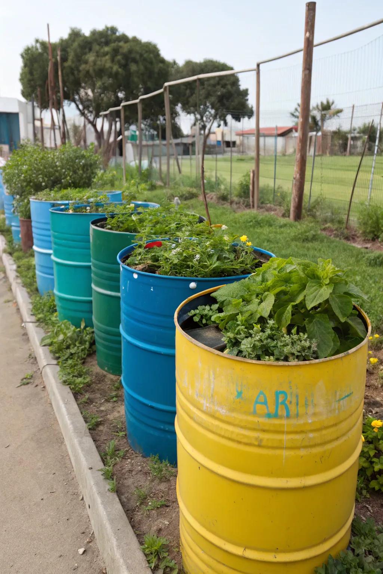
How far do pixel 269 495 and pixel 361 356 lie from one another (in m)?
0.58

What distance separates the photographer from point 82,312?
4762mm

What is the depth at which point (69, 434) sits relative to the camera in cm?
344

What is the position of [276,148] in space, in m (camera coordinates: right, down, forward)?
(2.16, -3.53, 12.68)

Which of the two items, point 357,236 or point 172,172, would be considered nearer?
point 357,236

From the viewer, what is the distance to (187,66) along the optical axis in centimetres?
4538

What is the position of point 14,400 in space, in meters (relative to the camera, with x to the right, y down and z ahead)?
(-1.53, 0.98, 4.29)

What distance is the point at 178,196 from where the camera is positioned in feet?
44.7

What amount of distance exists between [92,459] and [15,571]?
0.72 meters

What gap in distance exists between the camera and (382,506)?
8.50ft

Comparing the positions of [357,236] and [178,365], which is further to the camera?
[357,236]

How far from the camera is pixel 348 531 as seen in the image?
78.3 inches

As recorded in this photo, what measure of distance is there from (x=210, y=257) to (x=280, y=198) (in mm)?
9104

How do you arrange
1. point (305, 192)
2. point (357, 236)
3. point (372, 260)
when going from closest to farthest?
point (372, 260), point (357, 236), point (305, 192)

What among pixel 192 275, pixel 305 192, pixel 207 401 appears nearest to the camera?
pixel 207 401

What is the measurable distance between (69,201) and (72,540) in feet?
12.0

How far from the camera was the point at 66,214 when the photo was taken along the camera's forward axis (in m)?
4.43

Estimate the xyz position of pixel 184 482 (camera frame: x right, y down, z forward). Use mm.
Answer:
(-26, 789, 2010)

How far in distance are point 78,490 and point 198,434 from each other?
5.30 ft

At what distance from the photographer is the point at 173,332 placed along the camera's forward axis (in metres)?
2.69

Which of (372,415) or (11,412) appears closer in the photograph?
(372,415)

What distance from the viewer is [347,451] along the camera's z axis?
1.80m

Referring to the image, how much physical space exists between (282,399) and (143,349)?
1316mm
